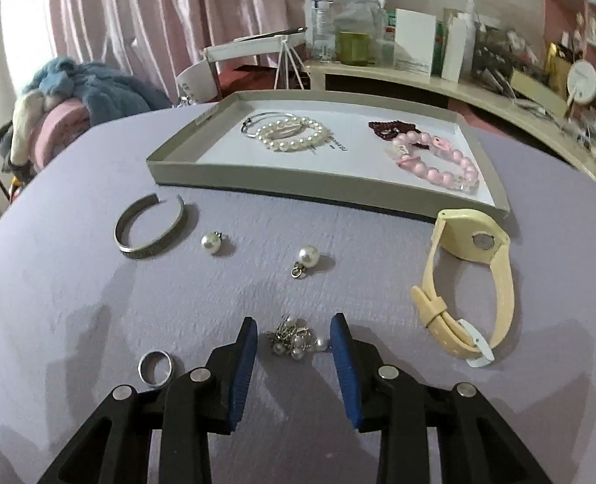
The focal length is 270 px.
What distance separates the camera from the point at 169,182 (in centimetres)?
21.7

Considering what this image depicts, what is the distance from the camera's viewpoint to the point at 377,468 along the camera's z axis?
3.10 inches

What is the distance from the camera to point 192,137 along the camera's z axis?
0.856 ft

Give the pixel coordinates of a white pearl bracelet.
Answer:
(295, 134)

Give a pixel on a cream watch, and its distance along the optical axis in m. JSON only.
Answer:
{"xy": [467, 244], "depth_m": 0.134}

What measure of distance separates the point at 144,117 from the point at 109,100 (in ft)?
1.867

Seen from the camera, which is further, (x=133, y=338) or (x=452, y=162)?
(x=452, y=162)

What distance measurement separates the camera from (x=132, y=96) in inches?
32.14

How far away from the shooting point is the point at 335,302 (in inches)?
5.35

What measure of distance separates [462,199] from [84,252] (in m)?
0.293

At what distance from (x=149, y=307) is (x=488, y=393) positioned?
195 millimetres

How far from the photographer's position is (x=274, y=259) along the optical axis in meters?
0.158

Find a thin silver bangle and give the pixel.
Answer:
(250, 123)

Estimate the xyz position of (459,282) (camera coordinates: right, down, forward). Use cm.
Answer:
(9.7, 2.3, 13.7)

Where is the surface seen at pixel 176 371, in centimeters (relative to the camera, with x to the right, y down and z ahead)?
(-6.1, 6.5, 11.3)

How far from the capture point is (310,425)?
0.313 ft

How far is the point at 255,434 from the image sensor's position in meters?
0.093

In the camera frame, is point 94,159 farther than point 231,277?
Yes

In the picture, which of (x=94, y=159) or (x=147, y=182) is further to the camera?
(x=94, y=159)

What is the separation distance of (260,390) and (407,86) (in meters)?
0.755

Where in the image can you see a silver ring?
[156,367]

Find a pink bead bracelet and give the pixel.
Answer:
[442,158]

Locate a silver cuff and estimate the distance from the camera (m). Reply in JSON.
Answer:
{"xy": [139, 248], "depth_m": 0.164}
